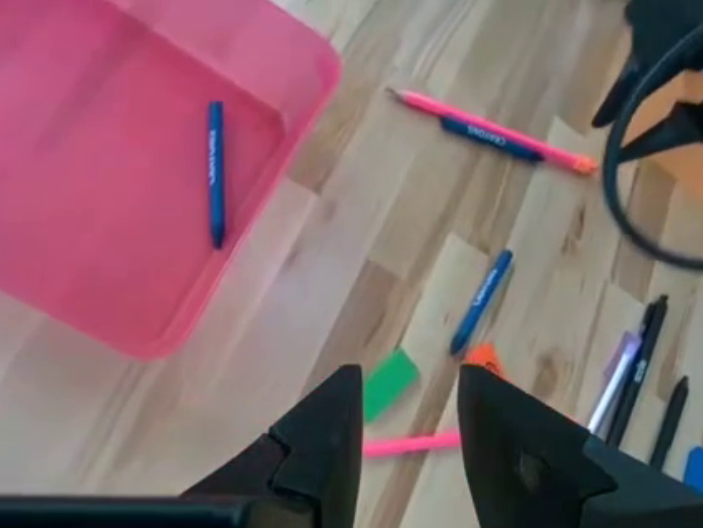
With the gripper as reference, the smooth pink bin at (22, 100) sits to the left.
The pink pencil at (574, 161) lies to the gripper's right.
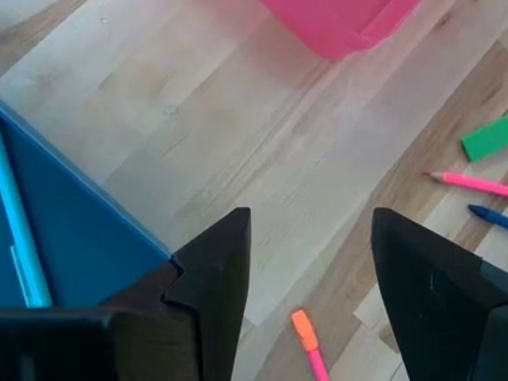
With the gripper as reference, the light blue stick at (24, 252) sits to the left.
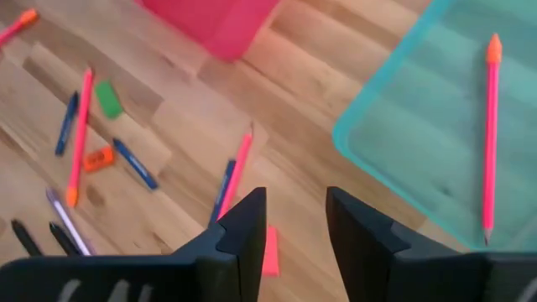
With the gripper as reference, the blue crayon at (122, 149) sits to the left.
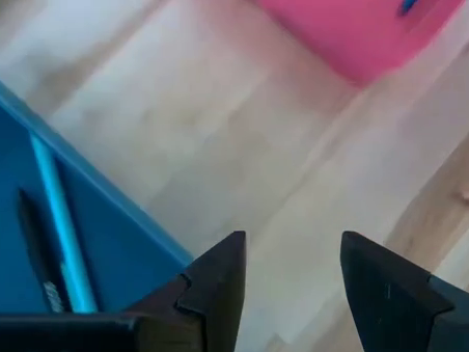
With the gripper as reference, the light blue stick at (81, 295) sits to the left.
